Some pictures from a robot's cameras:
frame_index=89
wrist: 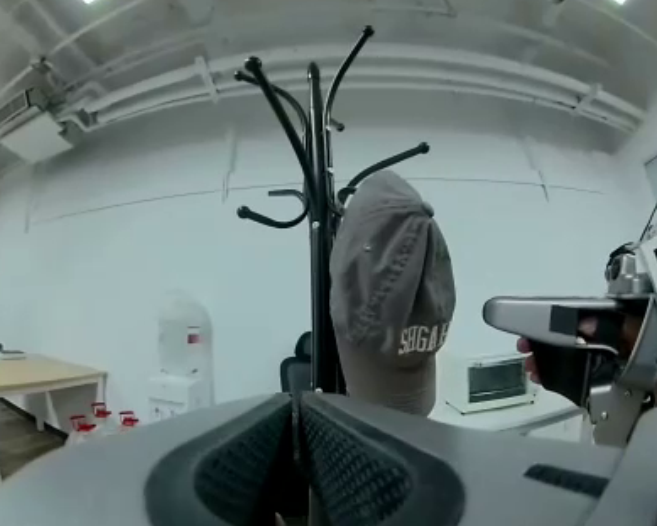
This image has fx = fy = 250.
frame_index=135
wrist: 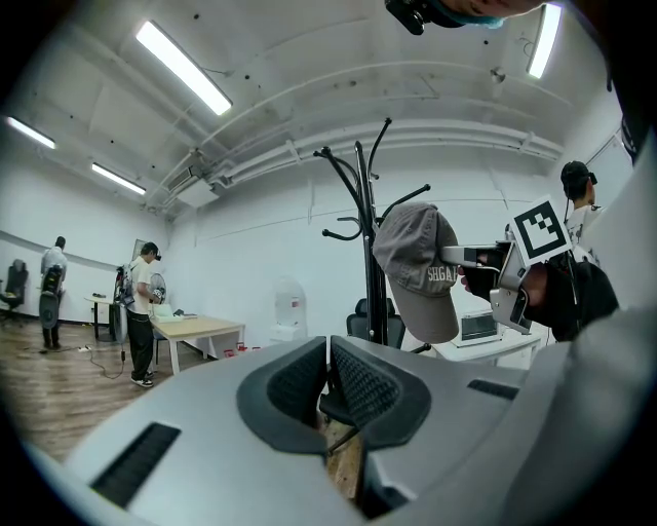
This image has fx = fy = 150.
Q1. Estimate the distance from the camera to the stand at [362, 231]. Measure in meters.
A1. 0.44 m

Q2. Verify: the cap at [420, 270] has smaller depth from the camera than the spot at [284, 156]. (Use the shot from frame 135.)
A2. yes

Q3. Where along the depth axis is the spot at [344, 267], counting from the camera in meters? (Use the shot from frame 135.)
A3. 1.84 m

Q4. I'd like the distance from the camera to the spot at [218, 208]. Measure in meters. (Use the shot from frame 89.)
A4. 1.93 m

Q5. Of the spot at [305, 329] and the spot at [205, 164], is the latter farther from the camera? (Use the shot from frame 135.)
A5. yes

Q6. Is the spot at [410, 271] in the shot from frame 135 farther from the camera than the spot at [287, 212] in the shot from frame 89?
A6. no

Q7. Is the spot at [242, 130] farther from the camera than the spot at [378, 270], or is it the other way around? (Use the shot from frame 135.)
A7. the spot at [242, 130]

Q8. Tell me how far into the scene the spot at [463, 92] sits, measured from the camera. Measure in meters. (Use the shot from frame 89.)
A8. 1.87 m

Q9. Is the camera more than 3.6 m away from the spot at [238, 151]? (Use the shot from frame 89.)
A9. no

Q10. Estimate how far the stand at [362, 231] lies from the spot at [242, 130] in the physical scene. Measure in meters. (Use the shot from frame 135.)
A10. 3.24 m

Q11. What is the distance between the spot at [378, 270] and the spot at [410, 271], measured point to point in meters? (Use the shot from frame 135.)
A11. 0.17 m

